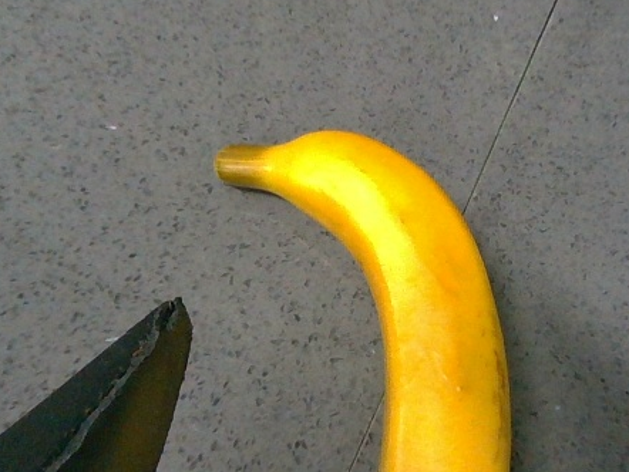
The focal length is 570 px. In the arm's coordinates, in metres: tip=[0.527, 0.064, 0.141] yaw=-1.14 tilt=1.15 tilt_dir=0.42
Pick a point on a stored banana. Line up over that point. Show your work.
Stored banana: pixel (447, 437)
Where the gripper would land: (365, 439)
Error right in the picture ≈ 0.020 m
Error up in the picture ≈ -0.006 m
Picture right, in the arm's axes = (cos(yaw), sin(yaw)) = (cos(-1.14), sin(-1.14)) = (0.418, -0.909)
Picture up, in the arm's axes = (-sin(yaw), cos(yaw)) = (0.909, 0.418)
Move = error right × picture right + error up × picture up = 0.020 × (0.418, -0.909) + (-0.006) × (0.909, 0.418) = (0.003, -0.021) m
Goal = tip + move = (0.527, 0.064) + (0.003, -0.021) = (0.530, 0.043) m
Length of the move = √(0.003² + (-0.021)²) = 0.021 m
Lined up already (within 0.02 m)? 0.021 ≥ 0.02, so no
